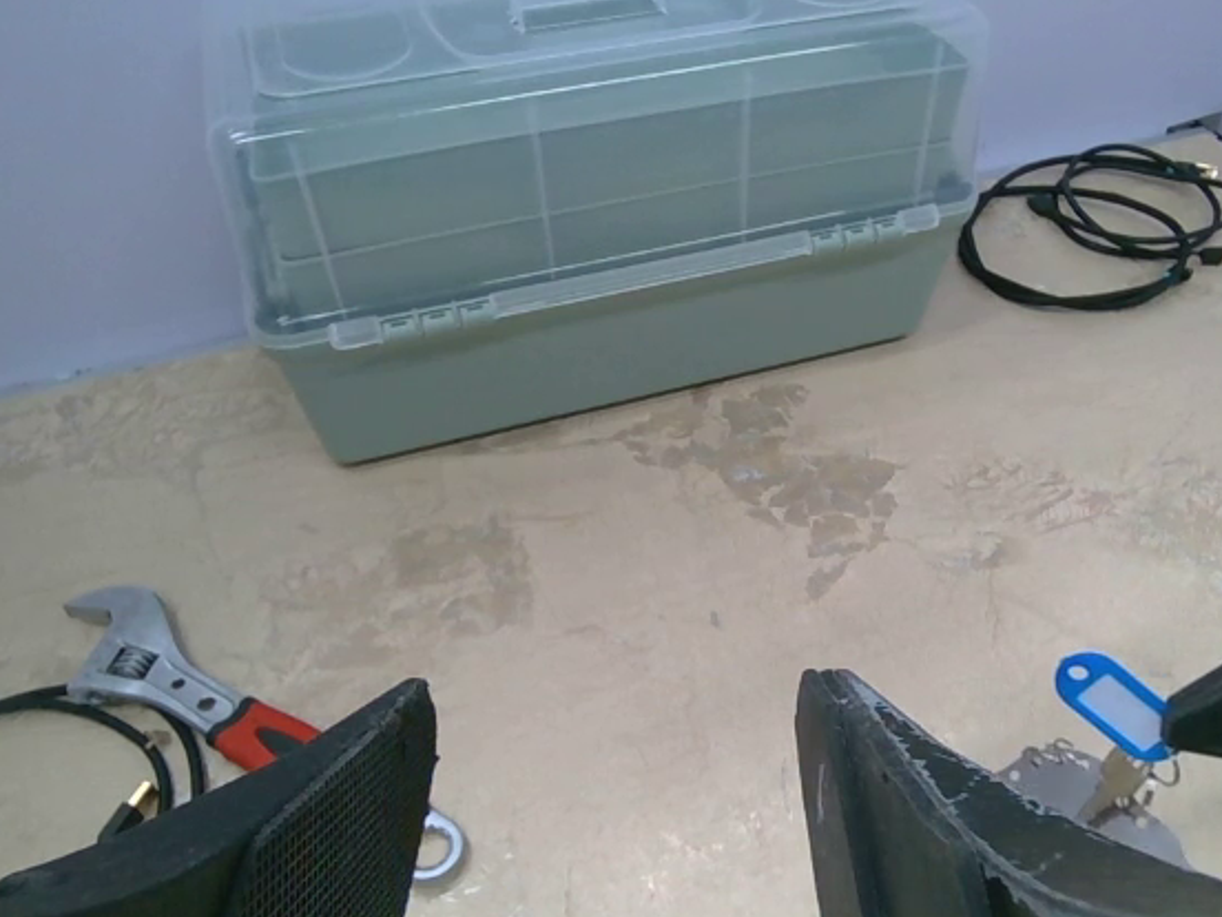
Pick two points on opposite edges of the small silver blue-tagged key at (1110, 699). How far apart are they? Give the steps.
Real size ≈ 3.9 cm
Endpoints: (1061, 660), (1160, 738)
Apparent size = √((1160 − 1061)² + (738 − 660)²) = 126 px
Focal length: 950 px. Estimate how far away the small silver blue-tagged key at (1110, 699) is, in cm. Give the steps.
Distance = focal length × real size / apparent size = 950 × 3.9 / 126 = 29.4 cm
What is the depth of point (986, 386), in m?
0.63
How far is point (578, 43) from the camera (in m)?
0.48
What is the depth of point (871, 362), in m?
0.64
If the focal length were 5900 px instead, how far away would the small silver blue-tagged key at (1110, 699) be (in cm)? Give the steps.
Distance = focal length × real size / apparent size = 5900 × 3.9 / 126 = 182.6 cm
